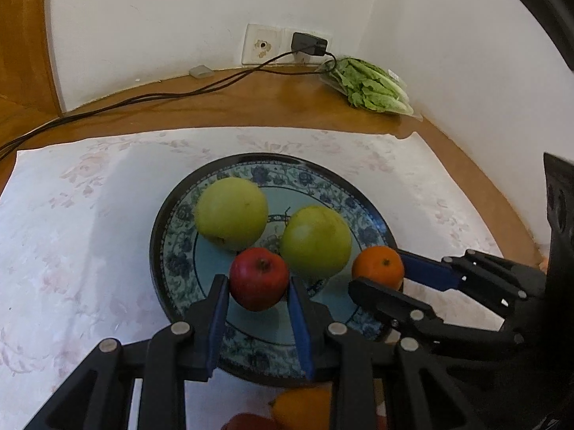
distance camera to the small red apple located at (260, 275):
11 centimetres
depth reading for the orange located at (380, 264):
13 centimetres
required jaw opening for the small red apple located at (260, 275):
3 centimetres
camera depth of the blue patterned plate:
12 centimetres
